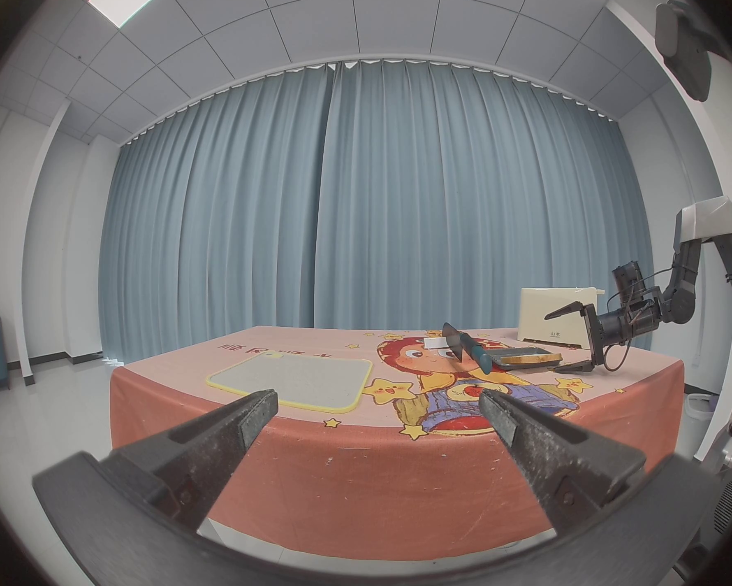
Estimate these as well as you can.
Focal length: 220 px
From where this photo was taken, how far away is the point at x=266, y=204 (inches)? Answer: The camera is 52.1 in from the point at x=266, y=204.
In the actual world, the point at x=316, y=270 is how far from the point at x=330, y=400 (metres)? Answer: About 1.049 m apart.
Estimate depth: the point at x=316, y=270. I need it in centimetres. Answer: Depth: 125.4 cm.
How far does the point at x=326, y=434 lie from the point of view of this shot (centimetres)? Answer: Roughly 20.7 cm from the viewpoint.
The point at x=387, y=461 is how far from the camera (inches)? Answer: Looks like 7.6 in.
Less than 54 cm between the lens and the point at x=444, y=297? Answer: No.
